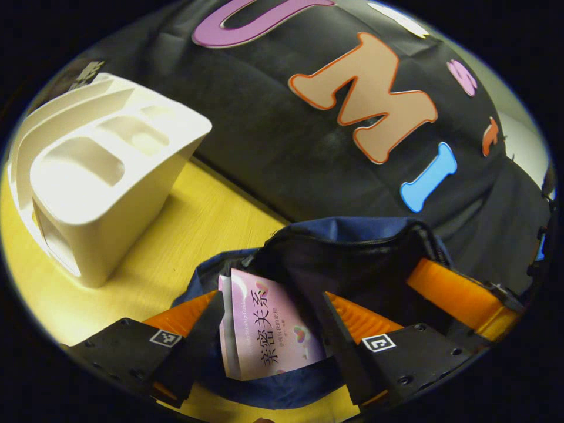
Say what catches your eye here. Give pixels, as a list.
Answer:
- open blue bag (364, 235)
- pink book (269, 328)

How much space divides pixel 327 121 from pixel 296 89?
110 mm

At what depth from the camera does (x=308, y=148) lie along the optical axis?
426 mm

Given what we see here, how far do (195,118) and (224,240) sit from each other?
0.868 feet

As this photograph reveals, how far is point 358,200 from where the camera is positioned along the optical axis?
0.528 metres

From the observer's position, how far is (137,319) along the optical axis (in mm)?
144

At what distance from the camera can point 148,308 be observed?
16.7 centimetres

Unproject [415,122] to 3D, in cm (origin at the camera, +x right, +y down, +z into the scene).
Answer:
(34.8, -26.4, 34.6)

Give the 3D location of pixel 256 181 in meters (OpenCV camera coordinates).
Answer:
(-0.069, -0.092, 0.504)

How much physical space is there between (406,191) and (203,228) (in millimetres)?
577

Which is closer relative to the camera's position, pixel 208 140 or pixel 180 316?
pixel 180 316

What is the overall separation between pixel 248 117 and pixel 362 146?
11.21 inches

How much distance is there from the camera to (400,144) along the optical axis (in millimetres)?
399

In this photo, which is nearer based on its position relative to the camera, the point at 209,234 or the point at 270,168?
the point at 209,234

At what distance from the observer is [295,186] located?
506 mm

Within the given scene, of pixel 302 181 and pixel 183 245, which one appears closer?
pixel 183 245

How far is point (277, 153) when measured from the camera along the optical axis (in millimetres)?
443

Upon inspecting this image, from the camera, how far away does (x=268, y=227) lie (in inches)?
20.52
